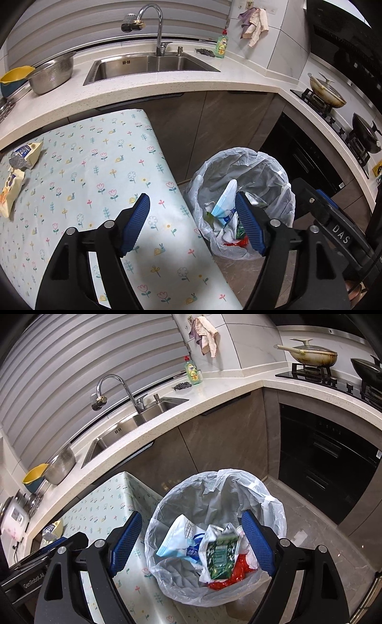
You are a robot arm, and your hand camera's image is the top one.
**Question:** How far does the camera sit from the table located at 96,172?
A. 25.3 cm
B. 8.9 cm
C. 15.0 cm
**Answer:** A

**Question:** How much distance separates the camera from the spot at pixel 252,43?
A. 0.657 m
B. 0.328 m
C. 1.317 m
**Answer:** A

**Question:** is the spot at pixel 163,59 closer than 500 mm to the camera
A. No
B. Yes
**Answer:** A

